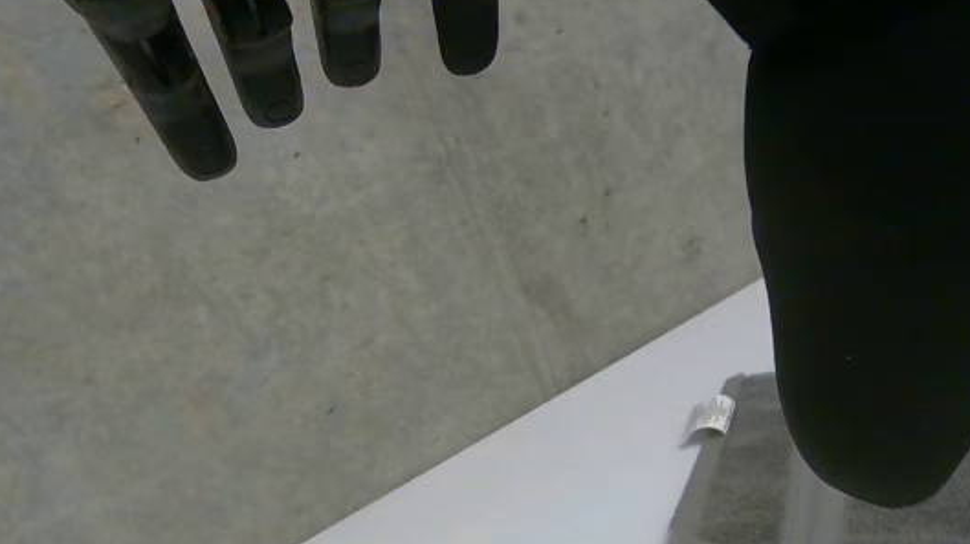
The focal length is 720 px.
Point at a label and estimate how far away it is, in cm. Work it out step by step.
Location: (710, 418)
Edges: (688, 421), (733, 412)
Size in the image = √((733 - 688)² + (421 - 412)²) = 46 px
Real size ≈ 3.9 cm
Depth = focal length × real size / size in the image = 720 × 3.9 / 46 = 61.0 cm
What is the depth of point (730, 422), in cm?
56.9
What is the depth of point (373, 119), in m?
0.632
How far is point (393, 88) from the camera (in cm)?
63.4
